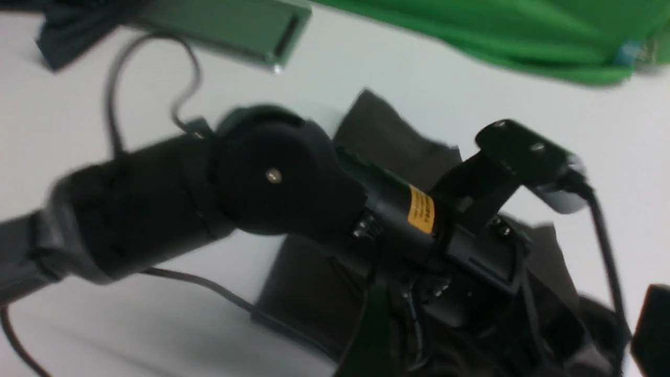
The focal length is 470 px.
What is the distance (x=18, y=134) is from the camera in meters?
0.544

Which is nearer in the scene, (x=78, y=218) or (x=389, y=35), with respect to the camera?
(x=78, y=218)

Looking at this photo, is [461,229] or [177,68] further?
[177,68]

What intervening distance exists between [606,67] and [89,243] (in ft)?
1.931

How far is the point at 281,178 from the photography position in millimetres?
228

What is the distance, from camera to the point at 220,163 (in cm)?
22.4

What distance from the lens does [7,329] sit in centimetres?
43.2

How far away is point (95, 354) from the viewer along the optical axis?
428 mm

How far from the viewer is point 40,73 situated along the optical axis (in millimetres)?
588

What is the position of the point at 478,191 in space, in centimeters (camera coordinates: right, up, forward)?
(7.6, 0.3, 27.2)

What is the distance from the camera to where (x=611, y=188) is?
0.520 meters

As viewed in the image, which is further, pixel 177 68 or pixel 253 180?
pixel 177 68

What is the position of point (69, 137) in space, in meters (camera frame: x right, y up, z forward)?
(-0.313, 0.068, 0.543)

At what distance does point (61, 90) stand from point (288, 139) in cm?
48.2

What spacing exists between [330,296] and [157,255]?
9.16 inches

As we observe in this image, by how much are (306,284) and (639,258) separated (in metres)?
0.336

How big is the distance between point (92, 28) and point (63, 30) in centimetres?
3.8

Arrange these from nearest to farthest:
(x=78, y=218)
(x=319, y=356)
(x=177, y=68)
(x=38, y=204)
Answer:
(x=78, y=218) < (x=319, y=356) < (x=38, y=204) < (x=177, y=68)

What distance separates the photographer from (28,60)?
23.55 inches

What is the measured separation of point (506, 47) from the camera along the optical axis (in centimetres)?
59.4

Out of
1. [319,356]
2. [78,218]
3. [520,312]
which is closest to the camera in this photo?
[78,218]

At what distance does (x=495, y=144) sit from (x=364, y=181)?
0.081 m

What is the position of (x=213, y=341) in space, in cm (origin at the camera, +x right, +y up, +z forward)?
(-12.0, -13.2, 43.6)
